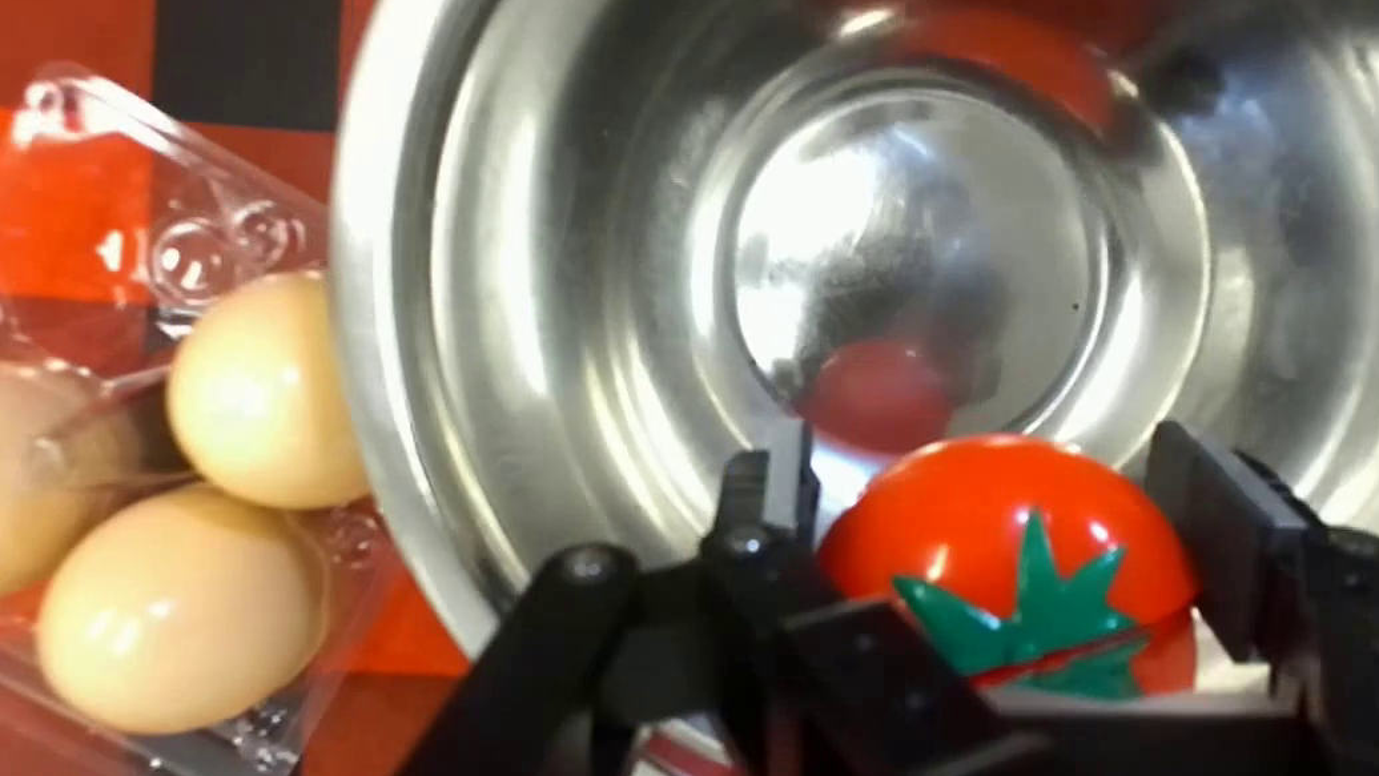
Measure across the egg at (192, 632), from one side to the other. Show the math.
Physical span ≈ 4.3 cm
Opposite edges: (130, 508), (234, 715)
Span in pixels = sqrt((234 - 130)^2 + (715 - 508)^2) = 232 px
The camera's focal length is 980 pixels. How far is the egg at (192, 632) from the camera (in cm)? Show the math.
Distance = focal length * physical span / span in pixels = 980 * 4.3 / 232 = 18.2 cm
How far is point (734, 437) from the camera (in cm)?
21.1
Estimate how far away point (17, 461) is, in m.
0.171
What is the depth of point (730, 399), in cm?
21.3
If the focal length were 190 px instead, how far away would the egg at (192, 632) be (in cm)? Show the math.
Distance = focal length * physical span / span in pixels = 190 * 4.3 / 232 = 3.5 cm
